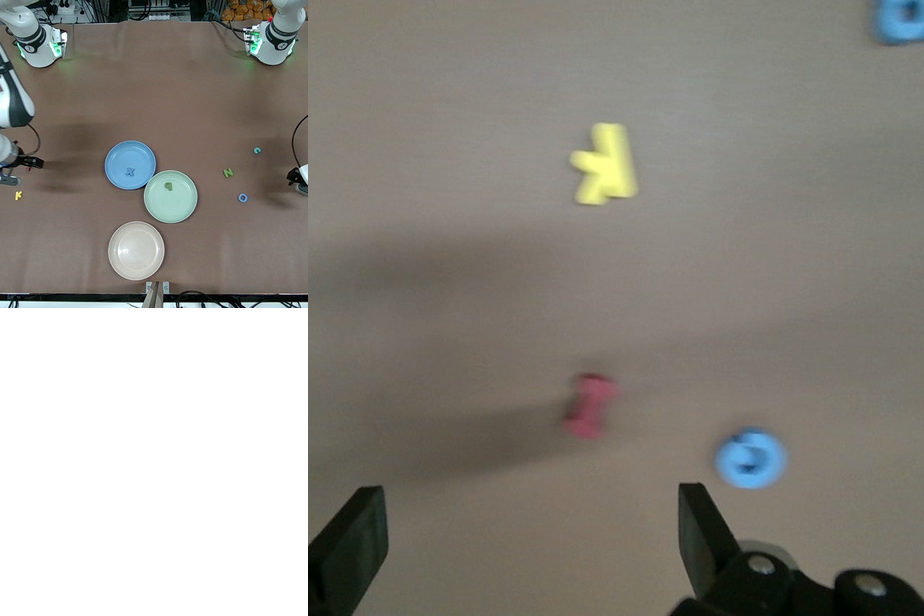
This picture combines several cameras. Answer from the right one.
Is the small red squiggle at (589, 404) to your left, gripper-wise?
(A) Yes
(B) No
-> B
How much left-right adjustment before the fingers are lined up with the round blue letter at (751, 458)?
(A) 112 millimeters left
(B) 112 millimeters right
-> B
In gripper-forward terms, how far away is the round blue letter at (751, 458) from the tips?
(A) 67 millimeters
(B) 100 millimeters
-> B
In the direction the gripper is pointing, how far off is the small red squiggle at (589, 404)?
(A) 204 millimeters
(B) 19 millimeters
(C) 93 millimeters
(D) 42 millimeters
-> C
